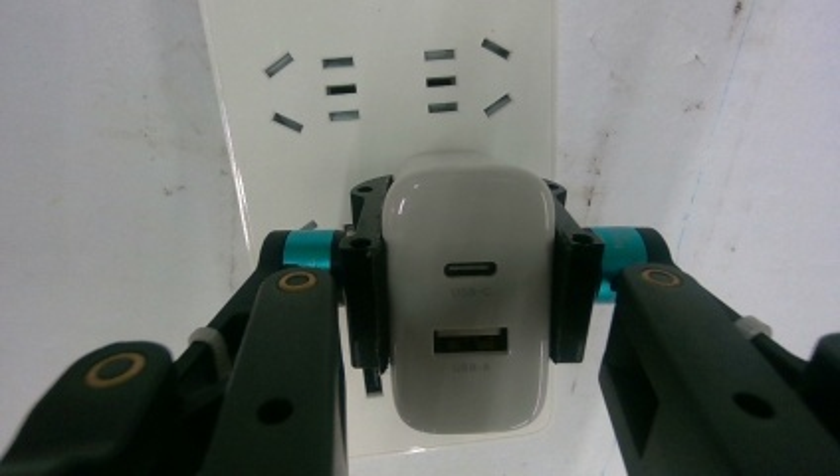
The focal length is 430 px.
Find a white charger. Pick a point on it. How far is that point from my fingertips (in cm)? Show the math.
Where the fingertips would meet: pixel (453, 262), depth ≈ 11.2 cm
White charger: pixel (468, 219), depth ≈ 8.3 cm
Ahead = object depth − fingertip depth = 8.3 − 11.2 = -2.9 cm
Right of the fingertips ≈ 0.1 cm
Down from the fingertips ≈ -1.0 cm
Distance = √(ahead² + right² + down²) = √((-2.9)² + 0.1² + (-1.0)²) = 3.1 cm
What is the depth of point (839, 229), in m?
0.163
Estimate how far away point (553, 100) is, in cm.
11.2
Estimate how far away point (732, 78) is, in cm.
14.4
